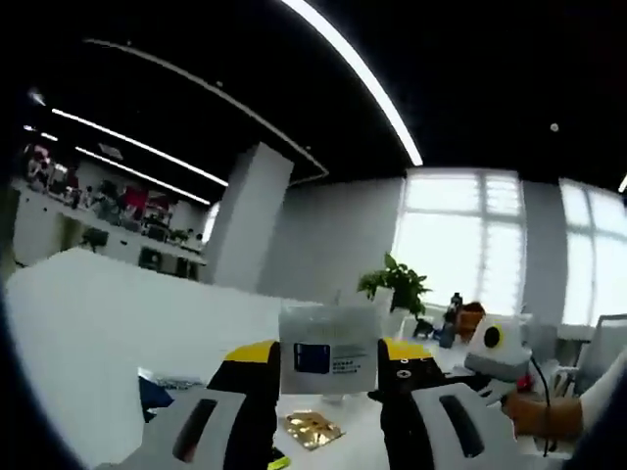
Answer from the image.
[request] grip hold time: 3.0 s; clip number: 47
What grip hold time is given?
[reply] 3.0 s
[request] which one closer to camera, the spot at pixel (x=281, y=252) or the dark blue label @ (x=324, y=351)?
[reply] The dark blue label @ (x=324, y=351)
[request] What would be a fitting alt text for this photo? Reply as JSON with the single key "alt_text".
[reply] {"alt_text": "A two-jawed gripper holds a white packet above a white desk in an office with a black ceiling."}
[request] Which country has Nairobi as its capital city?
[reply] Kenya
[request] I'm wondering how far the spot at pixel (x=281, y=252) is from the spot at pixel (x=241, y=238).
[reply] 3.6 feet
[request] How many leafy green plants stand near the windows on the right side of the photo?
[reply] There is one leafy green plant near the windows.
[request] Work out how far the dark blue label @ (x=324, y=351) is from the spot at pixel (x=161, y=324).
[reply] 1.2 feet
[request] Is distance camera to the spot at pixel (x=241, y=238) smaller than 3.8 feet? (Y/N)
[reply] N
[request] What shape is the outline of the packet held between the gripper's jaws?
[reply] The packet is roughly rectangular.
